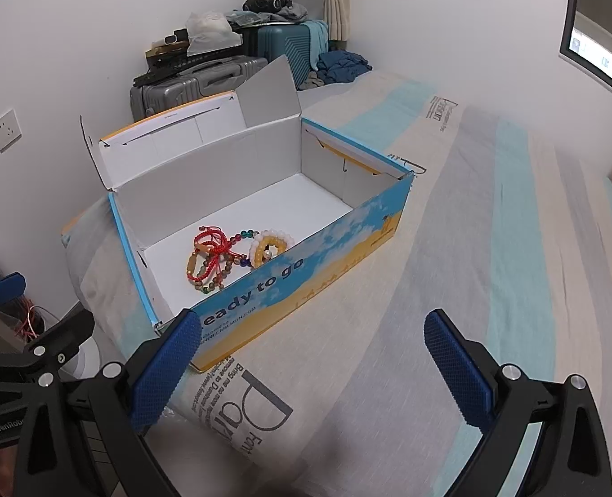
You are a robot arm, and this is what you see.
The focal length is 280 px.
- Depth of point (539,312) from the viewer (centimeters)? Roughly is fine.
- 33 centimeters.
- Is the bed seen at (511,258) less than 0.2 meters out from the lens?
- no
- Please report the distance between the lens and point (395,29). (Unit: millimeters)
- The camera is 890 millimeters from point (395,29).
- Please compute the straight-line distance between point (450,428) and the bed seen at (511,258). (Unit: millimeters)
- Approximately 332 millimeters.
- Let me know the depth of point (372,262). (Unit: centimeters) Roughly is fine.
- About 39 centimeters from the camera.
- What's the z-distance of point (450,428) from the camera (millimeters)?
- Roughly 232 millimeters.
